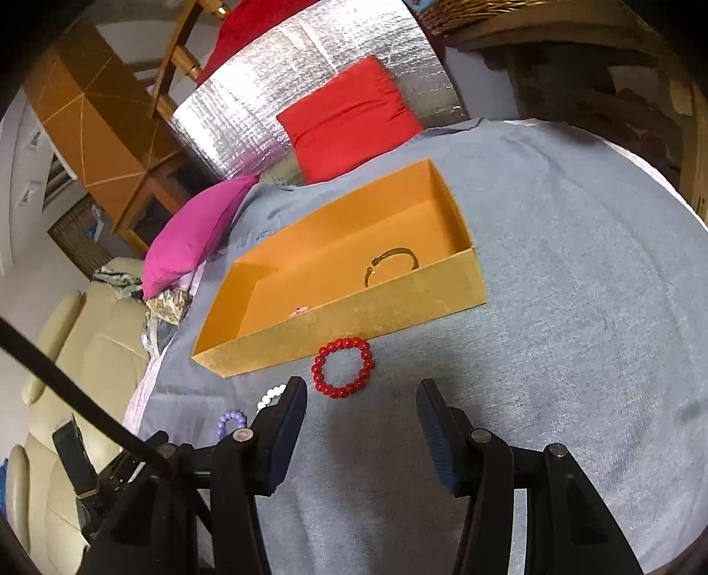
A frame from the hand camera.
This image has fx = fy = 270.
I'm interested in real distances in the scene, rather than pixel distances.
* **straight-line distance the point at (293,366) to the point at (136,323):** 83 cm.
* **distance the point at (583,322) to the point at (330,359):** 23 cm.
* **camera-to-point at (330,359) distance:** 27 cm.
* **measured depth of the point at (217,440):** 28 cm.
